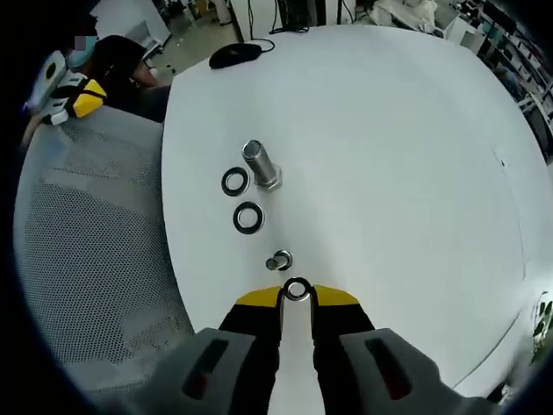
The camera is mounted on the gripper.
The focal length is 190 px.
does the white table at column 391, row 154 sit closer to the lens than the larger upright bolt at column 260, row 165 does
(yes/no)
No.

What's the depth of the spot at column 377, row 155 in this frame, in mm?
191 millimetres.

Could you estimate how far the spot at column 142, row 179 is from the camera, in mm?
244 millimetres.

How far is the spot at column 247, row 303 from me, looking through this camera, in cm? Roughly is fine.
8 centimetres.

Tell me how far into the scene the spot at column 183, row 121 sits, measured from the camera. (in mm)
268 millimetres.

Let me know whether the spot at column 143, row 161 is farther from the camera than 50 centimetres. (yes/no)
No.

